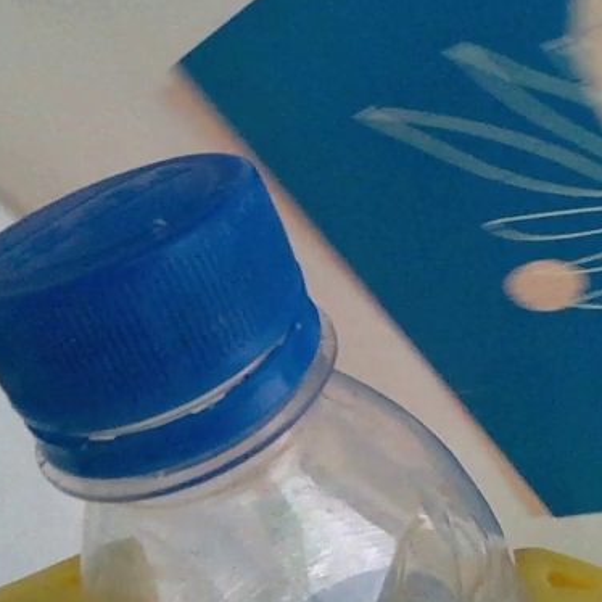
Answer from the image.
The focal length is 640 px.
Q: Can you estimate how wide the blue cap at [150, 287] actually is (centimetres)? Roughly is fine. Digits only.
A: 4
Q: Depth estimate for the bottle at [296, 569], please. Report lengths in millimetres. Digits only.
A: 70
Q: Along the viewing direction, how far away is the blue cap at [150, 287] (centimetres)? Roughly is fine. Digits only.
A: 6
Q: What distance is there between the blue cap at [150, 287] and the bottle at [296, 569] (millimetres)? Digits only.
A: 34
